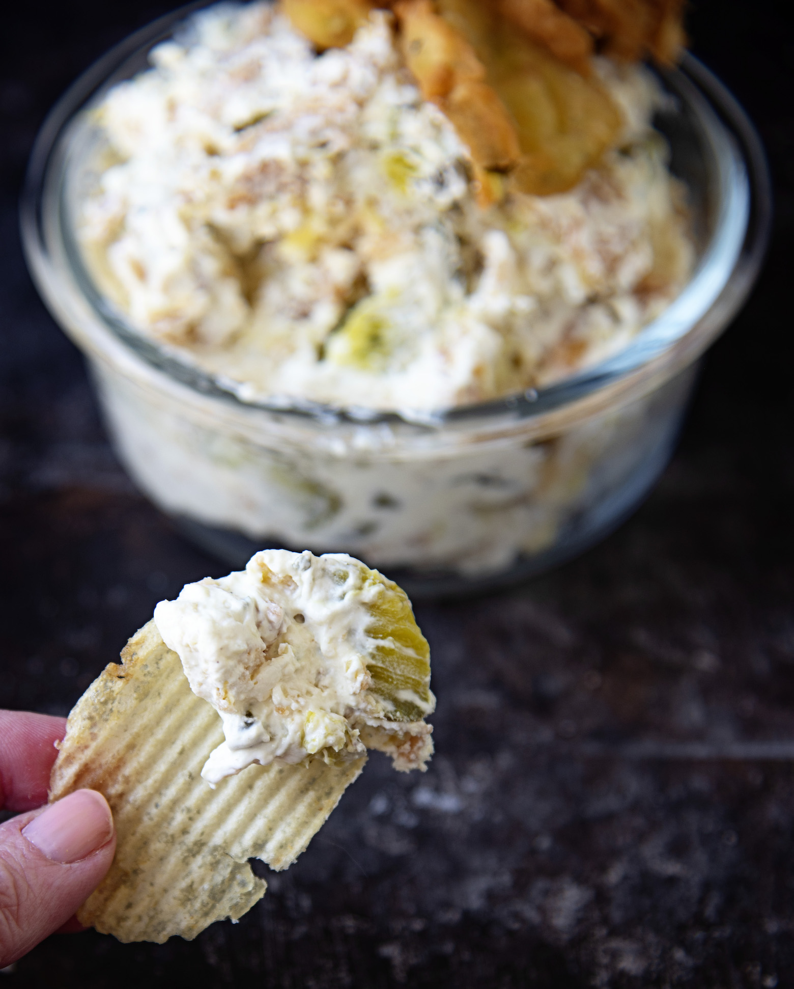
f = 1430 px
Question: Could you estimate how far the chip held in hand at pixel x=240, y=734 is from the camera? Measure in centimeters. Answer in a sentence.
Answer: The z-distance from the camera to the chip held in hand at pixel x=240, y=734 is 19.4 centimeters.

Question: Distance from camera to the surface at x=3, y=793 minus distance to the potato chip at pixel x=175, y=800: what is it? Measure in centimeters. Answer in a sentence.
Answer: The depth of the surface at x=3, y=793 minus the depth of the potato chip at pixel x=175, y=800 comes out to 4.5 centimeters.

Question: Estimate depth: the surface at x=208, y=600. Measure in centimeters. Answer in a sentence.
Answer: From the viewpoint of this photo, the surface at x=208, y=600 is 19.4 centimeters away.

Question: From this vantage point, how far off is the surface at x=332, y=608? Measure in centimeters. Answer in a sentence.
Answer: In this image, the depth of the surface at x=332, y=608 is roughly 20.1 centimeters.

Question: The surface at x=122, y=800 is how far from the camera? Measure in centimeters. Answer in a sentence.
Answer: Relative to the camera, the surface at x=122, y=800 sits at a depth of 20.9 centimeters.

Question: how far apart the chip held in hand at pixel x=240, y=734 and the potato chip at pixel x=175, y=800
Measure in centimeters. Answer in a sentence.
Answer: The Euclidean distance from the chip held in hand at pixel x=240, y=734 to the potato chip at pixel x=175, y=800 measures 2.2 centimeters.

